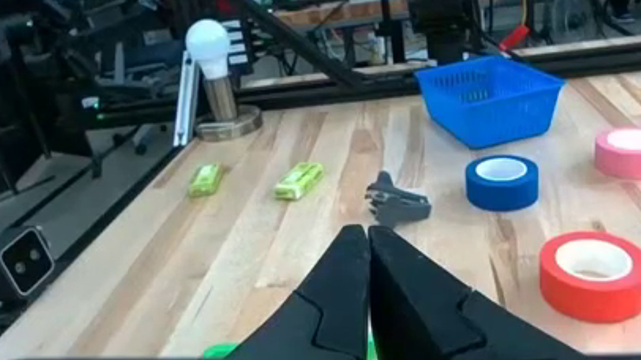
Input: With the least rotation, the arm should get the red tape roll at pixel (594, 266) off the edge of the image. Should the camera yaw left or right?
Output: left
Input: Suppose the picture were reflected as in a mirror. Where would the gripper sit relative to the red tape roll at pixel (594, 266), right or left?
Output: right
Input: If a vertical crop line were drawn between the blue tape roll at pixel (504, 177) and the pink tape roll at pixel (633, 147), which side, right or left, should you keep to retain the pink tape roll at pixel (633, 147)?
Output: right
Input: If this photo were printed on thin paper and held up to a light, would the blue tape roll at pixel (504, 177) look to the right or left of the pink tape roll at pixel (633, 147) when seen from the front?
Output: left
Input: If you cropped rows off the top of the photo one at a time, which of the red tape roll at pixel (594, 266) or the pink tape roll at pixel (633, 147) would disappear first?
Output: the pink tape roll
